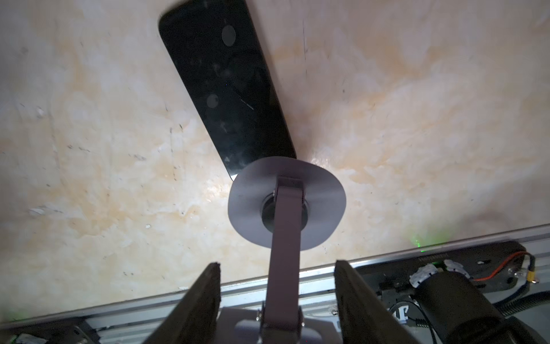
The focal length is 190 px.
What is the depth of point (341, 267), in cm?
8.7
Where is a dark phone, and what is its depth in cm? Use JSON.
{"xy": [207, 31], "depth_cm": 15.0}
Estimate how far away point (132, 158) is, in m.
0.20
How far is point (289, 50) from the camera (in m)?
0.16
